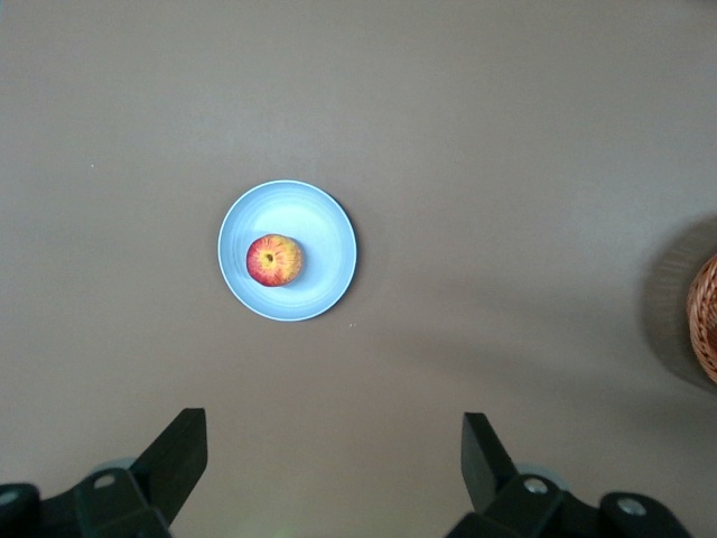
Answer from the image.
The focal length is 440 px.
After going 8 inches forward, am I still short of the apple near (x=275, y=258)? yes
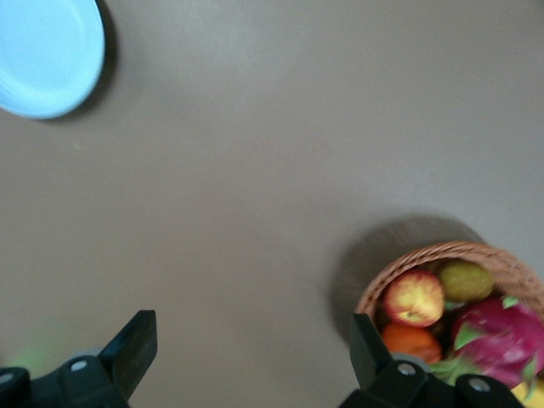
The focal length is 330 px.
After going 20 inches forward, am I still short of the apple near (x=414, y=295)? no
